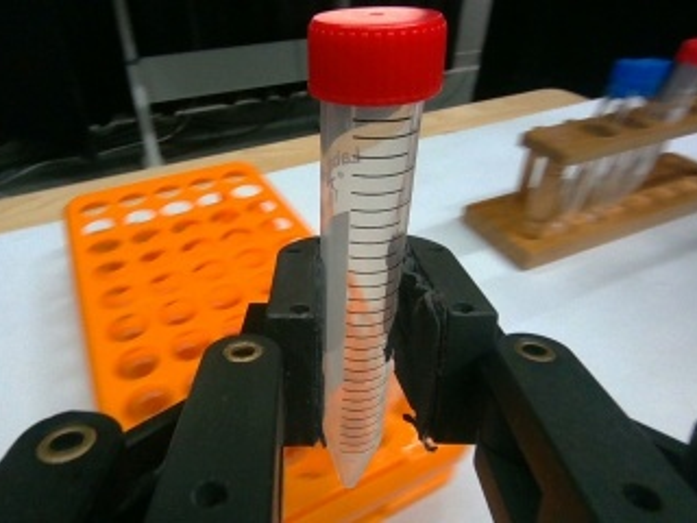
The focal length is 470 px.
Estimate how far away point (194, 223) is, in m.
0.277
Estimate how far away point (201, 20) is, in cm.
178.5
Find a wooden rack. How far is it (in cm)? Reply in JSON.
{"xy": [528, 223], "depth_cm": 31.8}
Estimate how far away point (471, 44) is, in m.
2.616
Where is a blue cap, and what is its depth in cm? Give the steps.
Position in the image: (637, 75)
Edge pixels: (610, 78), (663, 78)
Size in pixels = 663 - 610 = 53 px
Physical size ~ 3.2 cm
Distance = focal length * physical size / size in pixels = 470 * 3.2 / 53 = 28.4 cm
